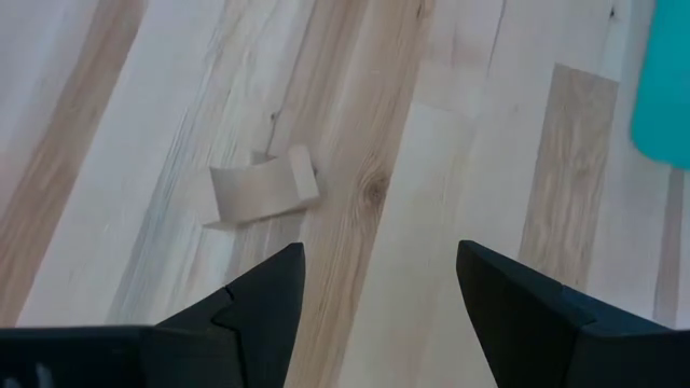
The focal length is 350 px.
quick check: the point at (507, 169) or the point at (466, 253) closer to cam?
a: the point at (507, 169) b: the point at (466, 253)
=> b: the point at (466, 253)
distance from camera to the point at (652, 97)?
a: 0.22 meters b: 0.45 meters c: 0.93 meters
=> a: 0.22 meters
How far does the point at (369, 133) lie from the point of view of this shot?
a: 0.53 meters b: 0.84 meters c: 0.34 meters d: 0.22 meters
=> d: 0.22 meters
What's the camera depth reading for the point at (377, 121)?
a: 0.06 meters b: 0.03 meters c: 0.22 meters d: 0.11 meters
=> c: 0.22 meters
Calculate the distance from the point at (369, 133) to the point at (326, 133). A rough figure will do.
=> 0.03 meters
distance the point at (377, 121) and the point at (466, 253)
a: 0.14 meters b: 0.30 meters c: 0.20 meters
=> a: 0.14 meters
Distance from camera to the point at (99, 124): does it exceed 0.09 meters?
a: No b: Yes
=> b: Yes
